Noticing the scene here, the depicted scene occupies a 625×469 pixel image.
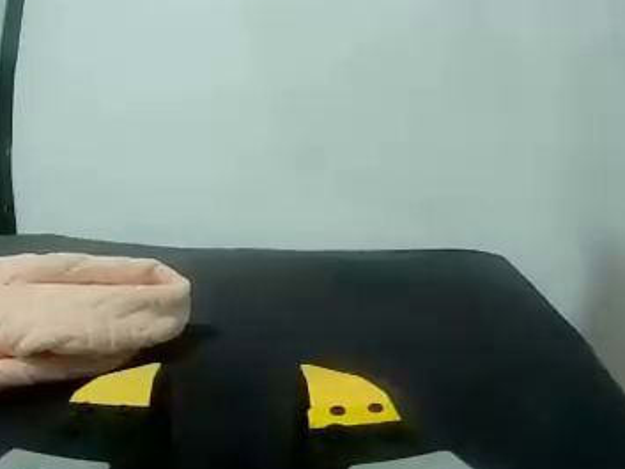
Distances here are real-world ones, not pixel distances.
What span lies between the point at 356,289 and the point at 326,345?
0.164 metres

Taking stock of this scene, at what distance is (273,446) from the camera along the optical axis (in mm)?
136

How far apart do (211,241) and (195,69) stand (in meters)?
0.344

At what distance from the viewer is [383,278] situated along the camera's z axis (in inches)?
17.23

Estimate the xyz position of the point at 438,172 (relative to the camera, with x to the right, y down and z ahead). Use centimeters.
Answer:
(20.5, -9.4, 57.5)

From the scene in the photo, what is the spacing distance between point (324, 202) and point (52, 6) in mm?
976

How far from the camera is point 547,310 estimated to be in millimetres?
284

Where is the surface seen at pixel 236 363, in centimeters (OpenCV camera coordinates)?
(-4.1, 7.6, 20.6)

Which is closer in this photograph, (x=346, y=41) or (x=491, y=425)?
(x=491, y=425)

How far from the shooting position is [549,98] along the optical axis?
19.50 inches

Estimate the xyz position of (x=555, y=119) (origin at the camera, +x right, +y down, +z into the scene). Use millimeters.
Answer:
(407, -169, 499)

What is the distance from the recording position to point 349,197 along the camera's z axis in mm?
624

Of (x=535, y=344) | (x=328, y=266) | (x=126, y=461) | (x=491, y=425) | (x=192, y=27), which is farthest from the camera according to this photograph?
(x=192, y=27)

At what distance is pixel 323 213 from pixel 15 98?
101.6cm

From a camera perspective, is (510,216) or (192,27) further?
(192,27)

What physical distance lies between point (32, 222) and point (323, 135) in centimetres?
88.2

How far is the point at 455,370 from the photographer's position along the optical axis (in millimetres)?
209

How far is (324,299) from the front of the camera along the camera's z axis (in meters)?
0.362

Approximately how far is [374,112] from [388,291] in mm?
325

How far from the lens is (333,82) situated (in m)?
0.595

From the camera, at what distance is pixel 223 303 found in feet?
1.090

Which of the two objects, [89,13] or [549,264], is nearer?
[549,264]

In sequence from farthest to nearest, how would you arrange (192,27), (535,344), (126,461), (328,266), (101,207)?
1. (101,207)
2. (192,27)
3. (328,266)
4. (535,344)
5. (126,461)
